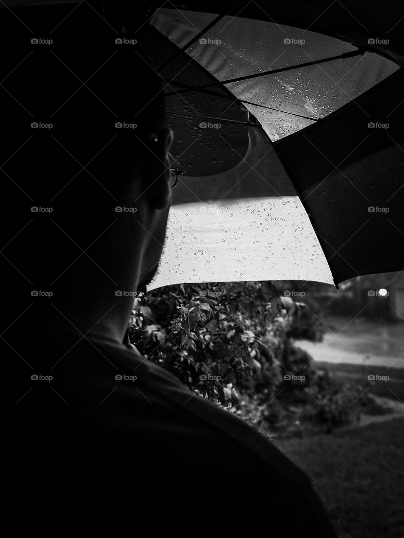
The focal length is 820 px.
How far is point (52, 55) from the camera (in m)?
0.91
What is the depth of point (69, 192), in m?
0.86
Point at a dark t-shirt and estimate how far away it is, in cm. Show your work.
Location: (140, 452)
Endpoints: (6, 404), (326, 517)
Size in the image = √((326 - 6)² + (517 - 404)²) = 339 px
Actual size ≈ 32.0 cm
Depth = focal length · actual size / size in the image = 820 · 32.0 / 339 = 77.4 cm
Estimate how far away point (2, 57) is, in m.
0.91
